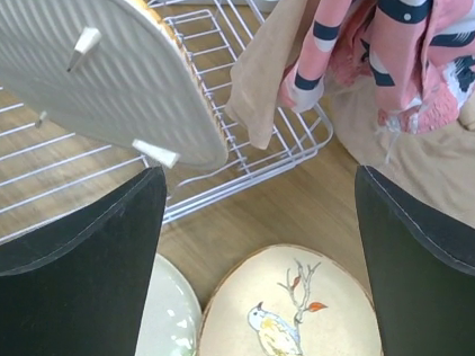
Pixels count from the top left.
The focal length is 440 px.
The approach depth from the fingertips to the tan floral plate seen at (289, 321) is about 6.0 centimeters.
Relative to my fingers, the tan floral plate seen at (289, 321) is on my right.
